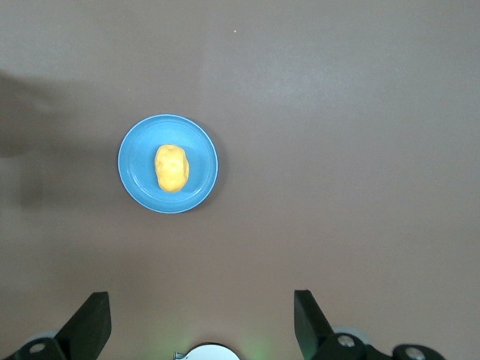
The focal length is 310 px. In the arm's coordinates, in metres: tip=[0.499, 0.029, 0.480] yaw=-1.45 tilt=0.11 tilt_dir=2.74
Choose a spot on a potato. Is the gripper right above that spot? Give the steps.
Potato: pixel (172, 168)
Spot straight below the gripper: (227, 162)
Gap right in the picture: about -0.101 m
Gap up in the picture: about -0.003 m
Picture right, in the arm's axes = (cos(yaw), sin(yaw)) = (cos(-1.45), sin(-1.45)) = (0.121, -0.993)
Picture up, in the arm's axes = (-sin(yaw), cos(yaw)) = (0.993, 0.121)
Move = gap right * picture right + gap up * picture up = -0.101 * (0.121, -0.993) + (-0.003) * (0.993, 0.121) = (-0.015, 0.100) m
New position = tip + move = (0.499, 0.029) + (-0.015, 0.100) = (0.484, 0.129) m
Distance to move = sqrt((-0.015)^2 + 0.100^2) = 0.101 m
Lined up (within 0.02 m)? 0.101 >= 0.02, so no
